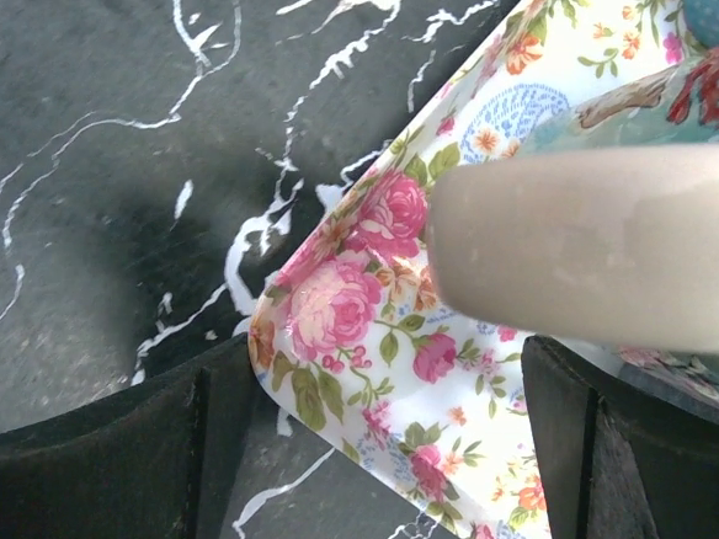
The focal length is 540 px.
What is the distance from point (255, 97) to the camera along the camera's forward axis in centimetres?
14.8

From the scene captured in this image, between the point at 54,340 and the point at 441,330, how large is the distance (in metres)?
0.103

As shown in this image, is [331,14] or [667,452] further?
[331,14]

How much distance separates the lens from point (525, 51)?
0.156 meters

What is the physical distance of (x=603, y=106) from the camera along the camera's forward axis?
0.405 feet

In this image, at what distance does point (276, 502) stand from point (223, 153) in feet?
0.341

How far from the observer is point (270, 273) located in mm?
156

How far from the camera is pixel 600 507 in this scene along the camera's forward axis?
0.085 m

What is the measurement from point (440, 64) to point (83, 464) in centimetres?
13.7

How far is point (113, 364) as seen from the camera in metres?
0.148

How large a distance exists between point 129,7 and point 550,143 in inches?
4.39

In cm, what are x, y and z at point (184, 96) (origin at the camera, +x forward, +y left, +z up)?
(14.4, 4.5, 4.5)

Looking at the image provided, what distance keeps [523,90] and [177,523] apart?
142 mm

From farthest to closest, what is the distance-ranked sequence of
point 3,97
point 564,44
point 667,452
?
point 564,44 > point 3,97 > point 667,452

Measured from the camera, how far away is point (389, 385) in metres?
0.158

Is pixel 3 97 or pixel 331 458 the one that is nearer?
pixel 3 97

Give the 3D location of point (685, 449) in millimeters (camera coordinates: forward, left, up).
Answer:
(61, -40, -22)

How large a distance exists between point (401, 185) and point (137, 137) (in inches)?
2.76

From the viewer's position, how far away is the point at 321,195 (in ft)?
0.511

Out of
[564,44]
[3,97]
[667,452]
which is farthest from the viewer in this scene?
[564,44]

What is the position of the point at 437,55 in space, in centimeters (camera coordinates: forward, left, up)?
(15.9, -2.4, 6.4)

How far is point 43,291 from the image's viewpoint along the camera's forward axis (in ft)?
0.467
